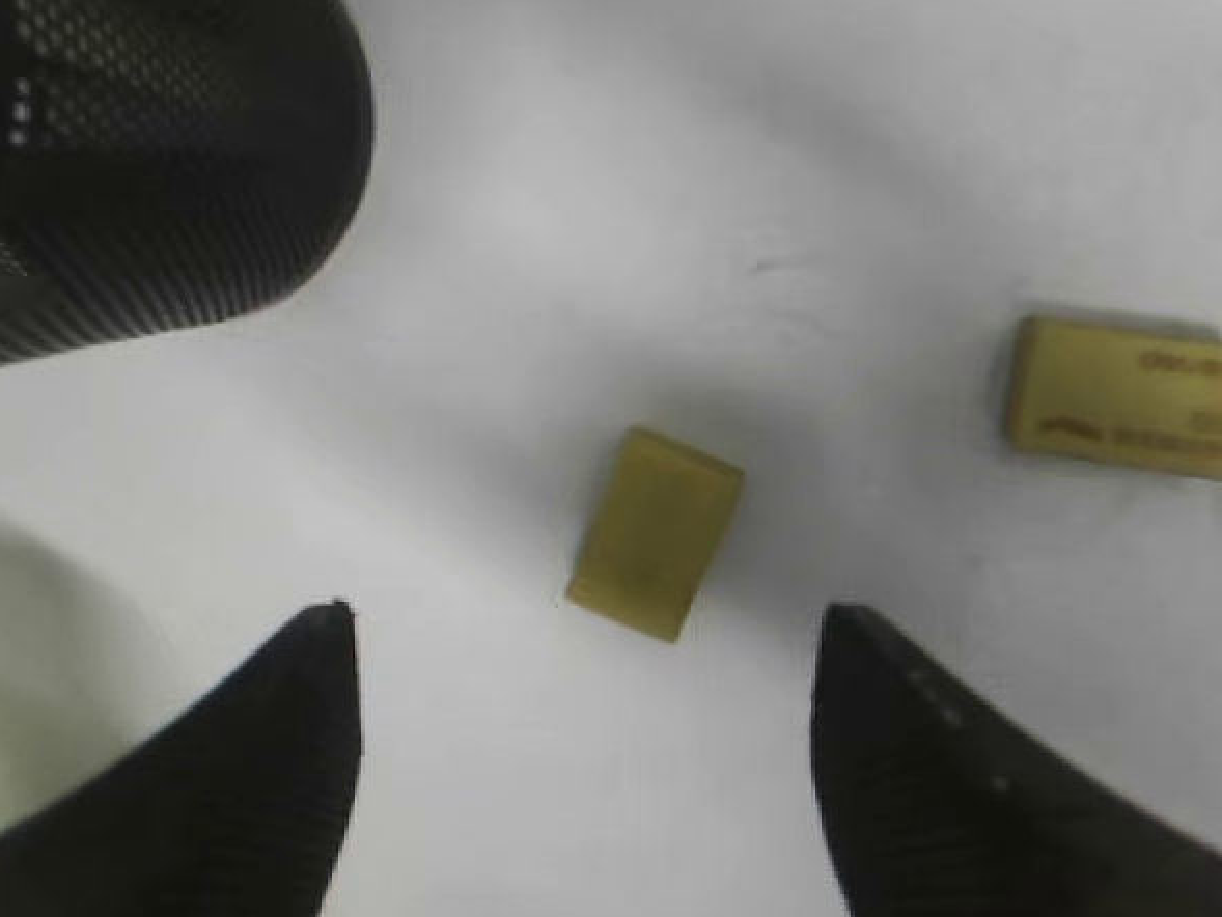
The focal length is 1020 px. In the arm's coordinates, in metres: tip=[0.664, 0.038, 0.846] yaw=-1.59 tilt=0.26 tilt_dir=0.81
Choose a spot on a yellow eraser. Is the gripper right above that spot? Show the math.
Yellow eraser: pixel (656, 534)
Spot straight below the gripper: (647, 525)
Gap right in the picture ≈ 0.002 m
Gap up in the picture ≈ -0.002 m
Picture right, in the arm's axes = (cos(yaw), sin(yaw)) = (cos(-1.59), sin(-1.59)) = (-0.019, -1.000)
Picture up, in the arm's axes = (-sin(yaw), cos(yaw)) = (1.000, -0.019)
Move = gap right × picture right + gap up × picture up = 0.002 × (-0.019, -1.000) + (-0.002) × (1.000, -0.019) = (-0.002, -0.002) m
New position = tip + move = (0.664, 0.038) + (-0.002, -0.002) = (0.662, 0.036) m
Distance to move = √((-0.002)² + (-0.002)²) = 0.003 m
Lined up (within 0.02 m)? 0.003 < 0.02, so yes
